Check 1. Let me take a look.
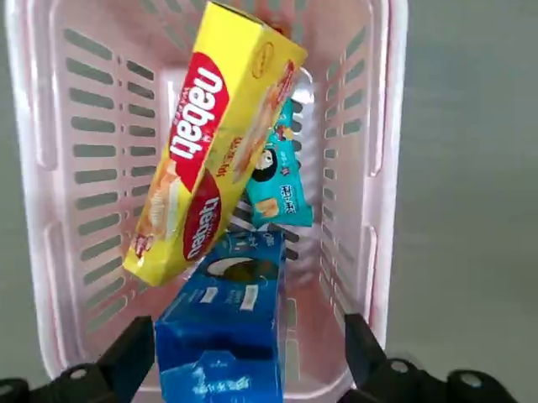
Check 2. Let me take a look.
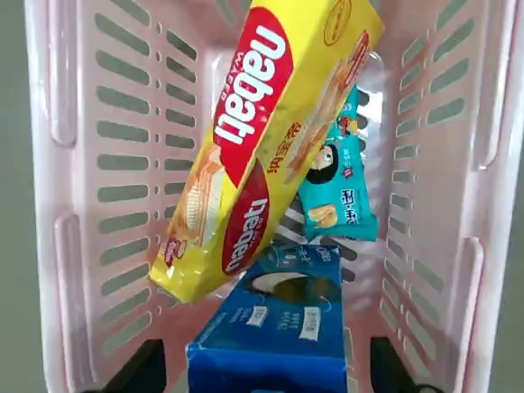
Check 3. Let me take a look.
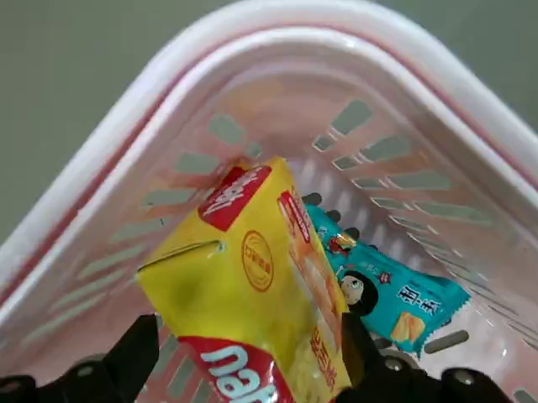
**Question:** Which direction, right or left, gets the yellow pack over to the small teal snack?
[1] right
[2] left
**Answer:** [1] right

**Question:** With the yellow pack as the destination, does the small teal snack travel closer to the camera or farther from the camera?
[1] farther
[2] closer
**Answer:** [2] closer

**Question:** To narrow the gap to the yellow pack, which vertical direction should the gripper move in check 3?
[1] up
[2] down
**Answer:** [1] up

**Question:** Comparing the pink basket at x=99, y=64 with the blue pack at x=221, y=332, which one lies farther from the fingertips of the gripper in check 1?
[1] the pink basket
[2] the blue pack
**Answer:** [1] the pink basket

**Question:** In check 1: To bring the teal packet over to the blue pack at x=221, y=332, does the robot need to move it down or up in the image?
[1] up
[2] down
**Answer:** [2] down

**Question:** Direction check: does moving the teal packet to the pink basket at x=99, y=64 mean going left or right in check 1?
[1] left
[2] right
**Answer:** [1] left

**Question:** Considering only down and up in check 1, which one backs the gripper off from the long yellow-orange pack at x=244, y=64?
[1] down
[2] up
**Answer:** [1] down

